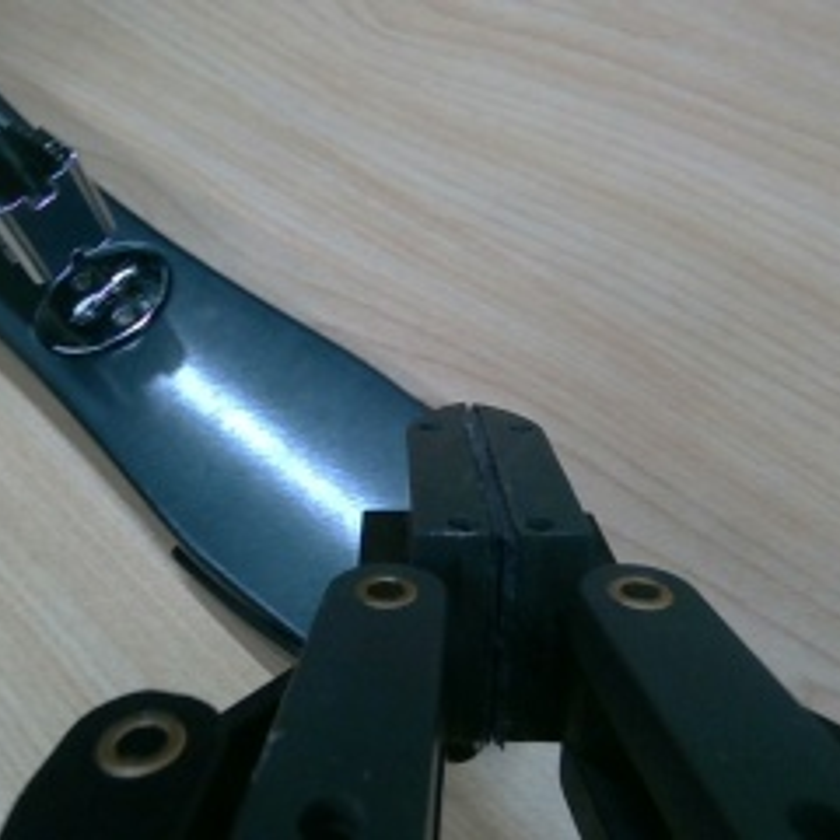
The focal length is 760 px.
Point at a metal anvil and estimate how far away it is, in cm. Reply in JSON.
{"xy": [99, 292], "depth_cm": 15.5}
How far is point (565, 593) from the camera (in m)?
0.073
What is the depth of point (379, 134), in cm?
19.6
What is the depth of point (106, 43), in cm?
22.0
